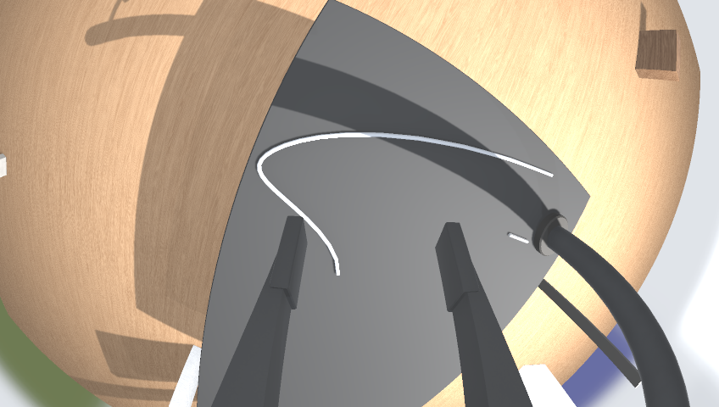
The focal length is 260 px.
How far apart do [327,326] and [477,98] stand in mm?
447

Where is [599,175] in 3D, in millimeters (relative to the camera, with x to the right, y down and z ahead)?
(1554, -184, 1151)

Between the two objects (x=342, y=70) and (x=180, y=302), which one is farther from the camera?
(x=180, y=302)

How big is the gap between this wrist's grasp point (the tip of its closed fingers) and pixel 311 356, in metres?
0.453

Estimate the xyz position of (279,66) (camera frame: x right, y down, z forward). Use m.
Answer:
(-0.286, -0.489, 0.800)

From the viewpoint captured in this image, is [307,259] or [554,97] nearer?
[307,259]

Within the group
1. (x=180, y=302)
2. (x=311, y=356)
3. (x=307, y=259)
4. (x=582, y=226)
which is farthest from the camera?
(x=582, y=226)

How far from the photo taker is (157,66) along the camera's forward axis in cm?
70.7

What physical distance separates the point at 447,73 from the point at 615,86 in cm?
179.4

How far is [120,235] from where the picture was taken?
2.976 ft

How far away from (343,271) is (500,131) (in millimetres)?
326

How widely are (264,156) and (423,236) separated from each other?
0.845 ft

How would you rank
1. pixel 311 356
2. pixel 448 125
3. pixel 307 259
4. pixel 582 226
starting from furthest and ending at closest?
pixel 582 226 > pixel 311 356 > pixel 307 259 > pixel 448 125

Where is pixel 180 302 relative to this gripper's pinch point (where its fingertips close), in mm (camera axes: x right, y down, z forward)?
(-963, 512, 951)

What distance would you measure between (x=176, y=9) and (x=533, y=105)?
5.309 ft

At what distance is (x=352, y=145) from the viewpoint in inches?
12.82

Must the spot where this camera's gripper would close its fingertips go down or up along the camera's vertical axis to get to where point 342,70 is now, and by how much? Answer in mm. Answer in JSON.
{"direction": "up", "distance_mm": 180}

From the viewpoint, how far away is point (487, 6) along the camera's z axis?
783 mm

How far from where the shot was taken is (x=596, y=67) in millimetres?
911

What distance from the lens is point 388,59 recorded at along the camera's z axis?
293 mm

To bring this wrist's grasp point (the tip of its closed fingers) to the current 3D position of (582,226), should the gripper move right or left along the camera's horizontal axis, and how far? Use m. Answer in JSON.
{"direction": "right", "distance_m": 1.490}

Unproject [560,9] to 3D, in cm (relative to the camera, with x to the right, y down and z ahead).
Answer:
(107.5, -103.4, 78.7)

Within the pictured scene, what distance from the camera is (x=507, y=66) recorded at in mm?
885

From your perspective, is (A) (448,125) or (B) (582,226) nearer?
(A) (448,125)

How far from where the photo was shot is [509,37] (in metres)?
0.839

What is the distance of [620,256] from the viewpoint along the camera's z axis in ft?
4.989

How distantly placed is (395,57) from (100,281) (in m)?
1.925
